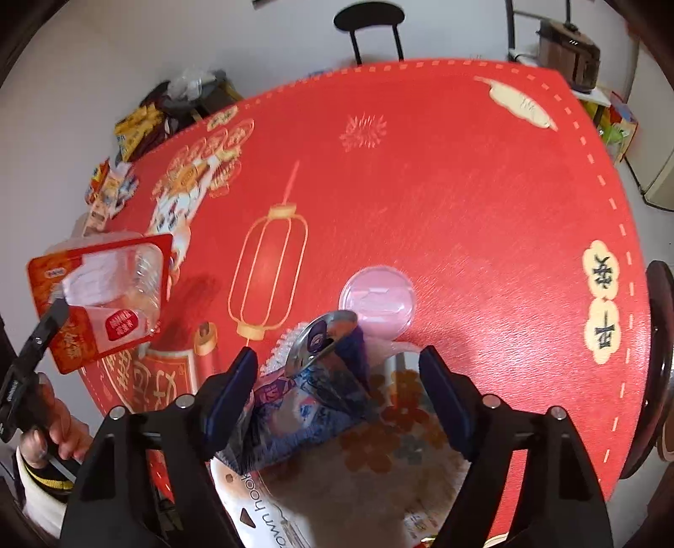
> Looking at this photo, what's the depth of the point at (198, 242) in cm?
34.6 cm
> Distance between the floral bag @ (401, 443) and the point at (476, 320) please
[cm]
11.7 cm
